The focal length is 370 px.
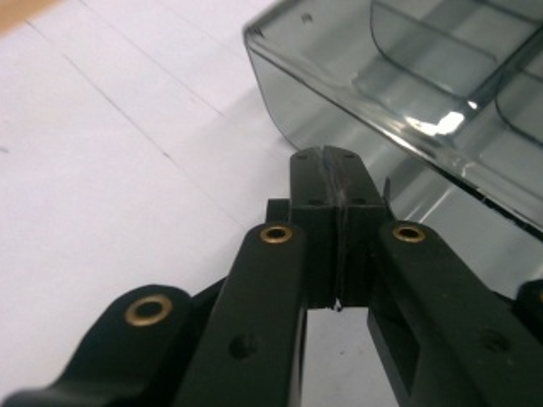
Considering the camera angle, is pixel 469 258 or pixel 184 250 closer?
pixel 469 258

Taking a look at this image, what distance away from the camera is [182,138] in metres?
0.164

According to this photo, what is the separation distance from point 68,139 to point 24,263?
5.9cm

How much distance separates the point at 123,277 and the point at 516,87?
0.560 ft

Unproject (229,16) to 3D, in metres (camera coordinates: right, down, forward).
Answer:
(-0.022, -0.101, 0.200)

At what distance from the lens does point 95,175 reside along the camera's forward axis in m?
0.163

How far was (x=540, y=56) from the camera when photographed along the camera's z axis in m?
0.147

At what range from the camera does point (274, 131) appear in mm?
157

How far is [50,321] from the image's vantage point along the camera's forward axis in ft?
0.442

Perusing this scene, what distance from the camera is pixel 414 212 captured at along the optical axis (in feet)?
0.414

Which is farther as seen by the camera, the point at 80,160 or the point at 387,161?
the point at 80,160

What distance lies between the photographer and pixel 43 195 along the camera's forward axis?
16.3 centimetres

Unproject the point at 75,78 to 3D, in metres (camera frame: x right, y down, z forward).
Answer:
(-0.100, -0.064, 0.198)

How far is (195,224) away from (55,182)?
7.1 cm

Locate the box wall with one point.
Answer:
[418,161]

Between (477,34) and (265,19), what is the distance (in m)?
0.106

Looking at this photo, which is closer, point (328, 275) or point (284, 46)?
point (328, 275)

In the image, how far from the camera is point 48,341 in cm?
13.1
